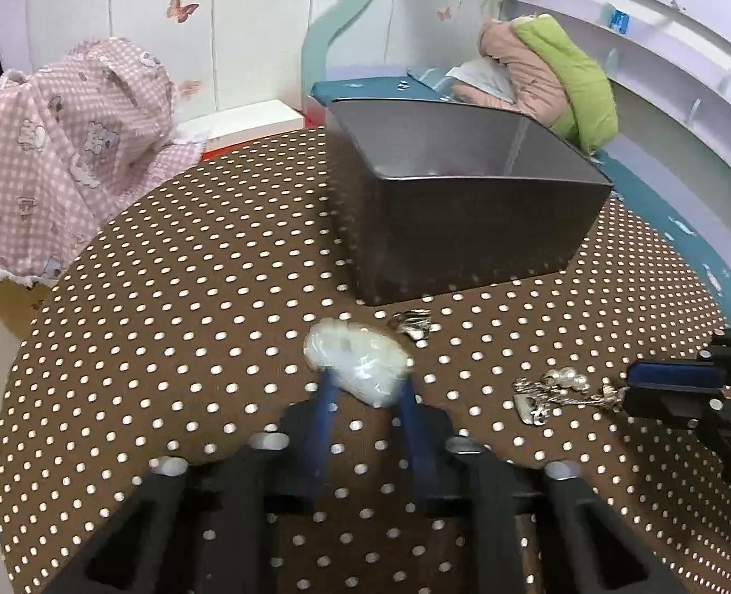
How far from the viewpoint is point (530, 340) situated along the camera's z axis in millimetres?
152

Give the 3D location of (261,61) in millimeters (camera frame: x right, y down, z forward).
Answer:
(-422, -953, 1045)

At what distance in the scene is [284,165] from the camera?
23.5 centimetres

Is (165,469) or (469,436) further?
(469,436)

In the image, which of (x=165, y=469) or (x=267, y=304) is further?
(x=267, y=304)

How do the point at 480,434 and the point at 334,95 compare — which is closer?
the point at 480,434

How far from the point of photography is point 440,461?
0.247 ft

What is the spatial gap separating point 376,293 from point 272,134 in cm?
110.7

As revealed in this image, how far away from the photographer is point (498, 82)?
106.0 centimetres

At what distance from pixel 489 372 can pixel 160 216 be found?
219 mm

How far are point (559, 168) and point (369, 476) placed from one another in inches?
8.07

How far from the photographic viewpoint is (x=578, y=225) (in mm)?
155

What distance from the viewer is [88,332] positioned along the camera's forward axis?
130mm

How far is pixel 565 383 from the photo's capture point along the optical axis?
13.4 centimetres

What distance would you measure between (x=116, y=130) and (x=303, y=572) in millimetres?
903

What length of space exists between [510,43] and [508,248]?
4.386 feet

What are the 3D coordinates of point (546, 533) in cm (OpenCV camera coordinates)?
(4.1, 5.4, 5.3)

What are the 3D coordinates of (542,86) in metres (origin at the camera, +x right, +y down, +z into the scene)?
(0.648, -0.773, 0.906)

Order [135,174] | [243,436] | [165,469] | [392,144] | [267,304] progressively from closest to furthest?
1. [165,469]
2. [243,436]
3. [267,304]
4. [392,144]
5. [135,174]

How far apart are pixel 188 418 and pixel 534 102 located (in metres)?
1.32

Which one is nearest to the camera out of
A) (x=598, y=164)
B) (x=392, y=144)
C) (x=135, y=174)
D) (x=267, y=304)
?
(x=267, y=304)

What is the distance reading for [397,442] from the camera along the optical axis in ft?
0.38

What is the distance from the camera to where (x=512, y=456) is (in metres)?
0.11
